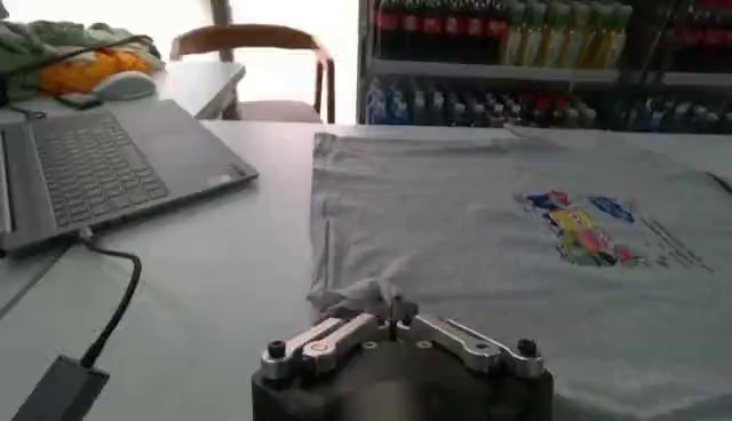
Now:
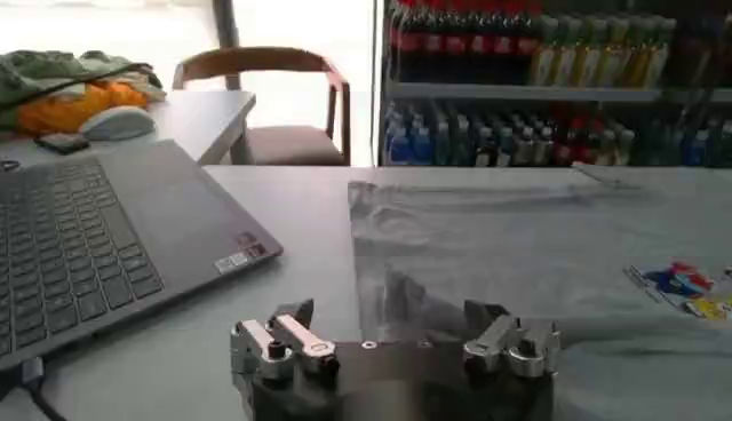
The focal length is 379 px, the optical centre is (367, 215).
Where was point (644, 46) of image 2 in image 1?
[604, 30]
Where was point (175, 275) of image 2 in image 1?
[178, 185]
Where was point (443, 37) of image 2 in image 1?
[420, 18]
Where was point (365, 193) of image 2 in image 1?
[327, 140]
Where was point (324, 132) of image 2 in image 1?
[312, 106]
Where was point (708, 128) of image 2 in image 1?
[665, 109]
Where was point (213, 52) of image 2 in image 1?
[207, 28]
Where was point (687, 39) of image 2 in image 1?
[643, 25]
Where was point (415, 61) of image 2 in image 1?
[394, 39]
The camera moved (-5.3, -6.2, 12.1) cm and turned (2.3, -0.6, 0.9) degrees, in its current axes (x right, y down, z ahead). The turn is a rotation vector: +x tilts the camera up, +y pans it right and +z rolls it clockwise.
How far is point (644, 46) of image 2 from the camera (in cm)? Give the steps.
In image 1: (604, 30)
Lens distortion: small
Without the rotation = (604, 30) rotated by (-2.3, 0.6, -0.9) degrees = (602, 44)
Disparity in x = 602 - 644 = -42 px
Pixels from centre = 602 - 367 = 235 px
Depth = (focal length * move right - pixels from centre * move ahead) / disparity = (379 * (-5.3) - 235 * 12.1) / (-42) = (-2008.7 - 2843.5) / (-42) = -4852.2 / (-42) = 115.5 cm
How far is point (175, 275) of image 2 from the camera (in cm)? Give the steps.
In image 1: (178, 185)
Lens distortion: small
Without the rotation = (178, 185) rotated by (-2.3, 0.6, -0.9) degrees = (183, 203)
Disparity in y = 203 - 275 = -72 px
Pixels from centre = 203 - 215 = -12 px
Depth = (focal length * move down - pixels from centre * move ahead) / disparity = (379 * (-6.2) - (-12) * 12.1) / (-72) = (-2349.8 - (-145.2)) / (-72) = -2204.6 / (-72) = 30.6 cm
